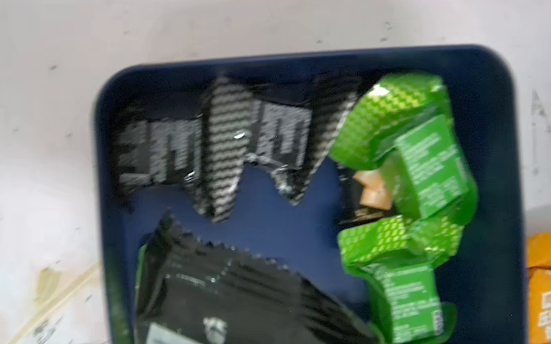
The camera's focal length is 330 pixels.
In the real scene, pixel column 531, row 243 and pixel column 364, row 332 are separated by 8.3 inches, point to point.
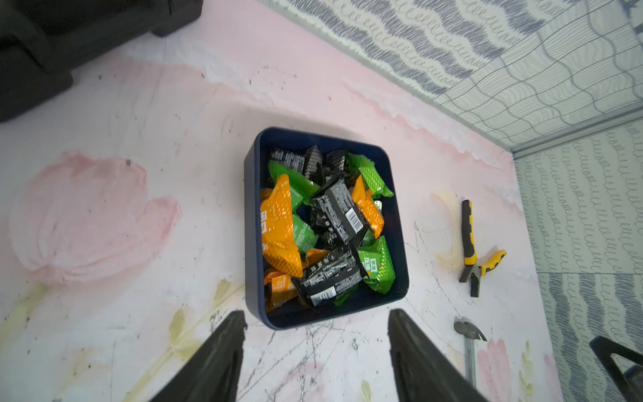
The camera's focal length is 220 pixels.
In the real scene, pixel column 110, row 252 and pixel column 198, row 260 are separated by 2.8 inches, point to point.
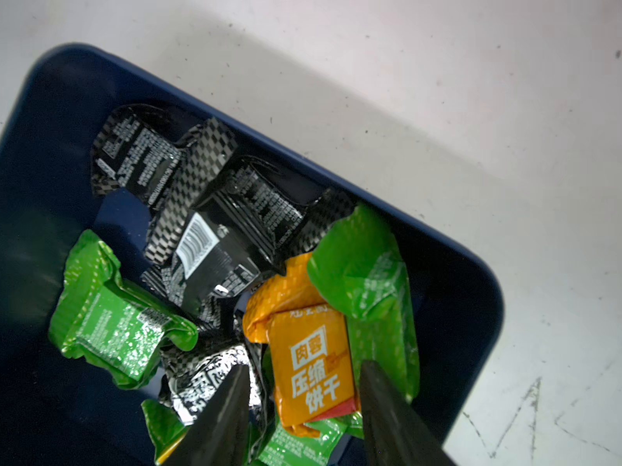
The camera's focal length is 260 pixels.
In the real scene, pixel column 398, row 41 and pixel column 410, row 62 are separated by 0.5 inches, point to point.
